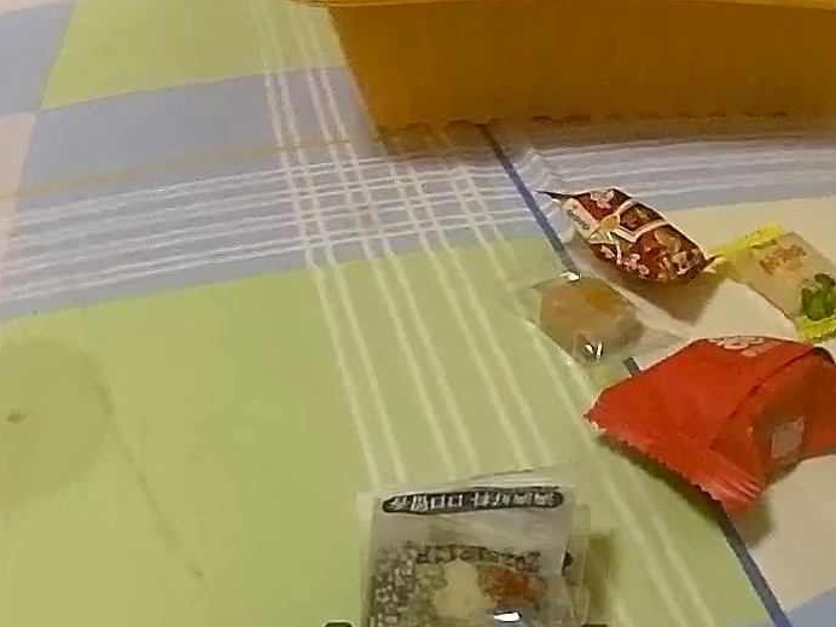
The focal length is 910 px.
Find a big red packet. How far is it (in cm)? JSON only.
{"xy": [737, 417], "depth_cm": 19.3}
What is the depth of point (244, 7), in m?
0.413
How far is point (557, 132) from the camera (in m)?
0.324
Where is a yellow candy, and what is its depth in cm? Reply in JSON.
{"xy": [797, 278], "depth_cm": 24.5}
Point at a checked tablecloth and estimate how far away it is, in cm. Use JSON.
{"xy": [157, 242], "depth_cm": 27.2}
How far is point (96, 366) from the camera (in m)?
0.233
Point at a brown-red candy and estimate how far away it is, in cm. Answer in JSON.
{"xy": [634, 236], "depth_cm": 25.0}
